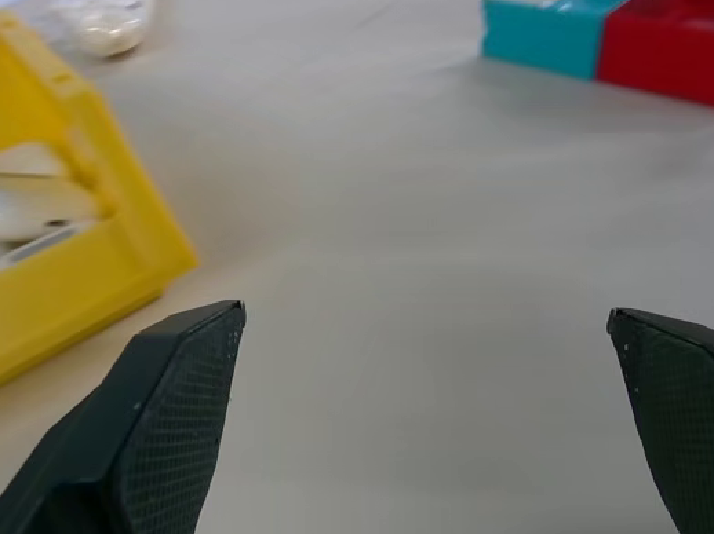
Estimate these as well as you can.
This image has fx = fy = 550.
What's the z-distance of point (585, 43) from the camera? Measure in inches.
10.9 inches
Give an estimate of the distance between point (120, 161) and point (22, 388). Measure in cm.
9.2 centimeters
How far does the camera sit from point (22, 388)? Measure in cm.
20.6 centimeters
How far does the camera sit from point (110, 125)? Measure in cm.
19.8 centimeters
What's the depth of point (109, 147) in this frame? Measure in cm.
19.8 centimeters
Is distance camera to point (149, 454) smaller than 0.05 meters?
No
